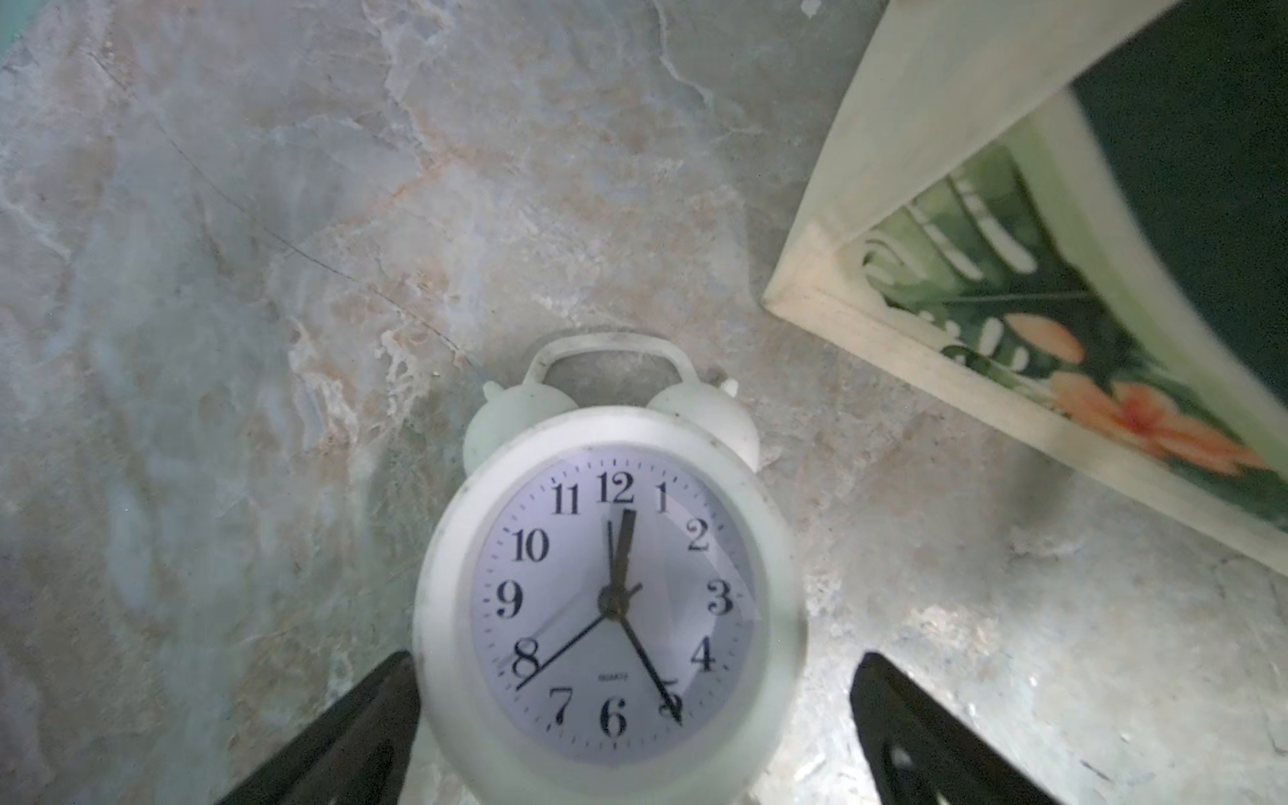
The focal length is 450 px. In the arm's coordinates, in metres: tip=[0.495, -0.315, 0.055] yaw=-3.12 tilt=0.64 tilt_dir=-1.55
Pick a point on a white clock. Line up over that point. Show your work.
White clock: at (612, 599)
Going straight down, the gripper lands at: (635, 662)
Offset right in the picture ≈ -0.005 m
Offset up in the picture ≈ 0.012 m
Picture right, in the arm's axes = (cos(yaw), sin(yaw)) = (cos(-3.12), sin(-3.12)) = (-1.000, -0.022)
Picture up, in the arm's axes = (-sin(yaw), cos(yaw)) = (0.022, -1.000)
Move = offset right × picture right + offset up × picture up = -0.005 × (-1.000, -0.022) + 0.012 × (0.022, -1.000) = (0.005, -0.012) m
New position = tip + move = (0.495, -0.315) + (0.005, -0.012) = (0.500, -0.327) m
Length of the move = √(0.005² + (-0.012)²) = 0.013 m
Lined up before the move (within 0.02 m)? 0.013 < 0.02, so yes
